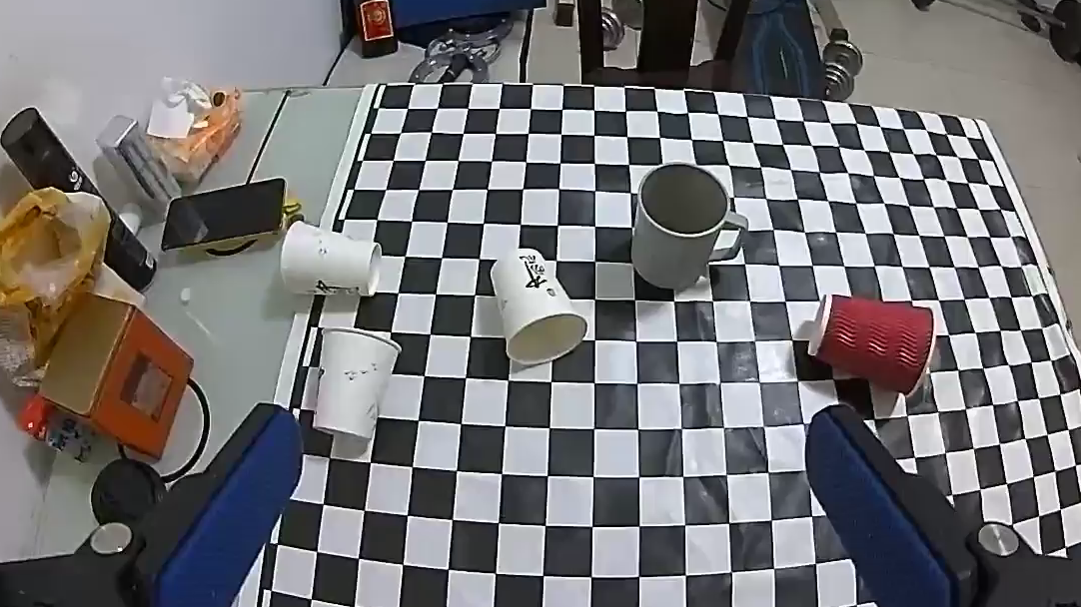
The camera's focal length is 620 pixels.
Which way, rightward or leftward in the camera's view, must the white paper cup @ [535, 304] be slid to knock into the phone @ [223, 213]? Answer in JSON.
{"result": "leftward"}
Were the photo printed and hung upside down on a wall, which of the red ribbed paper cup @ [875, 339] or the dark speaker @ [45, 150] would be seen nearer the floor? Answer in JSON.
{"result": "the dark speaker"}
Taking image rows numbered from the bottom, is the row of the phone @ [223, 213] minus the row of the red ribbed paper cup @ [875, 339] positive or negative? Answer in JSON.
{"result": "positive"}
